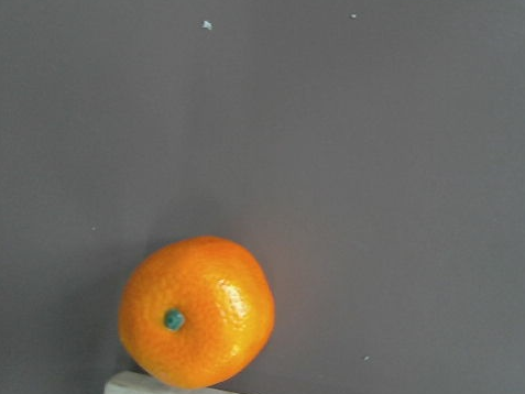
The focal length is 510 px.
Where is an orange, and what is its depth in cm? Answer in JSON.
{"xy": [197, 304], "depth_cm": 22.7}
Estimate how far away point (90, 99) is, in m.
0.305
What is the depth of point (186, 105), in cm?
29.4
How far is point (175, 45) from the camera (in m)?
0.297
